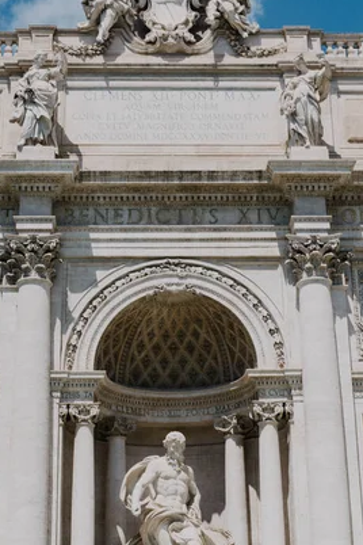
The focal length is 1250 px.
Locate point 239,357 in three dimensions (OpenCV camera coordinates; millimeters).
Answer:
(1050, 1544, 22795)

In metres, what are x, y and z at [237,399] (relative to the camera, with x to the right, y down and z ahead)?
(1.01, 2.28, 22.54)

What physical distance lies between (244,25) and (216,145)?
255 cm

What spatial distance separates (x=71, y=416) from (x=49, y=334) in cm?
147

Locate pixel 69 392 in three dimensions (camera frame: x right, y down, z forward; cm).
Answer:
(-192, 206, 2143)

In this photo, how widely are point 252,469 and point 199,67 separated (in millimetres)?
7648

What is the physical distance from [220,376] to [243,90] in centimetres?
548

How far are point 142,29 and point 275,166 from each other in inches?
169

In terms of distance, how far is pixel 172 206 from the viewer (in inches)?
895

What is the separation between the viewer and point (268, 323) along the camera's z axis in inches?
868

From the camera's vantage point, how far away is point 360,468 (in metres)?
21.2

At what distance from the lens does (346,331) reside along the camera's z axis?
72.5 feet

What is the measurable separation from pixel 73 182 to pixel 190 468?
5479 mm

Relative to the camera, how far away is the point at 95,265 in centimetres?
2235

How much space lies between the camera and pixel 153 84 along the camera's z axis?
2385 cm

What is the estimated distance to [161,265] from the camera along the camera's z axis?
73.2 feet

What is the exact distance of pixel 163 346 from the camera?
76.4ft

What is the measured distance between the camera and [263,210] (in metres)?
22.8
